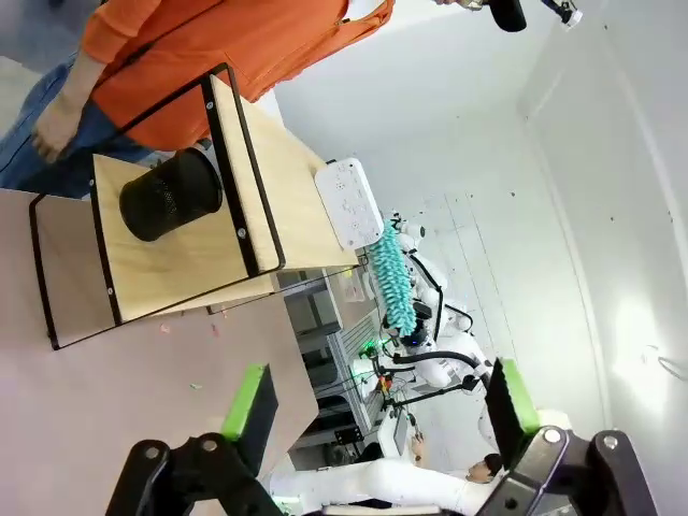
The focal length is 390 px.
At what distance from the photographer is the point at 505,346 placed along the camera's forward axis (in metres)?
3.520

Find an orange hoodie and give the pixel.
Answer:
(204, 43)

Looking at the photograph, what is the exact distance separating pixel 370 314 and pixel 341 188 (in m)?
2.177

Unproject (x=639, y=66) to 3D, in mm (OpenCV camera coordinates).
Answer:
(1479, -994, 1372)

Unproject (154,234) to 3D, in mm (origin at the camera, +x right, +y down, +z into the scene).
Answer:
(-228, -35, 429)

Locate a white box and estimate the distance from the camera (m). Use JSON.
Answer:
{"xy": [349, 200], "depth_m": 0.595}

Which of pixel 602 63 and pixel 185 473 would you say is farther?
pixel 602 63

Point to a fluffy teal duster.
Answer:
[392, 282]

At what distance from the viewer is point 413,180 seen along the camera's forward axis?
3732 mm

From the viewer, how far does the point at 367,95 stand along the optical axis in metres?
2.765

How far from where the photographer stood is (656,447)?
7.046 ft

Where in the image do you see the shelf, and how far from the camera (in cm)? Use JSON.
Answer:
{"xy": [199, 258], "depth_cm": 54.5}

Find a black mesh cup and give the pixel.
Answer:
(169, 195)

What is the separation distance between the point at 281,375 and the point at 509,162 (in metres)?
3.261

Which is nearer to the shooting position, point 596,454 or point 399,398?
point 596,454

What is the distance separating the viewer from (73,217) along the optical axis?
1.650ft

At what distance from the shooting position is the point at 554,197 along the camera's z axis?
10.921ft

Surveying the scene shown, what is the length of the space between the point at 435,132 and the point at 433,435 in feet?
10.202

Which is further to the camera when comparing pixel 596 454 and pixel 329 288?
pixel 329 288

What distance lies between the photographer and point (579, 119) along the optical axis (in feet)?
7.468

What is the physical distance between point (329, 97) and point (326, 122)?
0.380m

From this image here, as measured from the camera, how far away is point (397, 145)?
376.2 cm
